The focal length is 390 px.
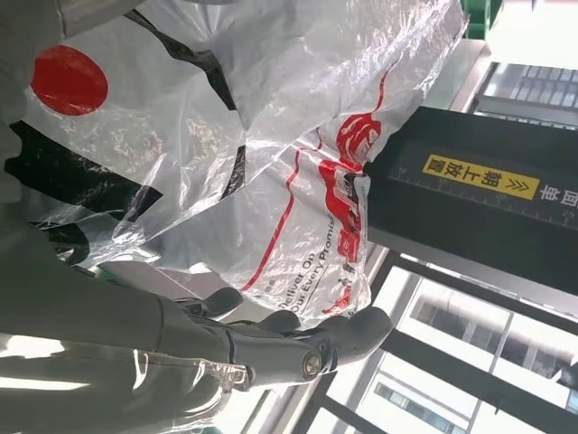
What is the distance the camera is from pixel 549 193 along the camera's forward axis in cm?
28.5

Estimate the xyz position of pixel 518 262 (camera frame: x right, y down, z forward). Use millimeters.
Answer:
(161, 32, 272)

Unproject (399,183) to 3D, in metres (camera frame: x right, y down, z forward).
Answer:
(0.094, -0.028, 0.331)

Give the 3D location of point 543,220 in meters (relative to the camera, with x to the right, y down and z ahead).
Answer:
(0.183, 0.002, 0.278)

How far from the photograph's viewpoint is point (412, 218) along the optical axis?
12.42 inches

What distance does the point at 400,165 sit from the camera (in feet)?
1.110

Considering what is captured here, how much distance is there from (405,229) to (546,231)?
0.097 meters

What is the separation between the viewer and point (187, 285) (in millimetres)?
293

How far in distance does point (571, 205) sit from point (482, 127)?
0.094 m

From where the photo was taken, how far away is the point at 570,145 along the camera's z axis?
296 mm

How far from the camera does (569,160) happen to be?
11.47 inches

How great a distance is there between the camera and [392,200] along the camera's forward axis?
327 millimetres

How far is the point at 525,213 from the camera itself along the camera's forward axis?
28.5 centimetres

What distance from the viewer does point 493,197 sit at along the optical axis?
298mm
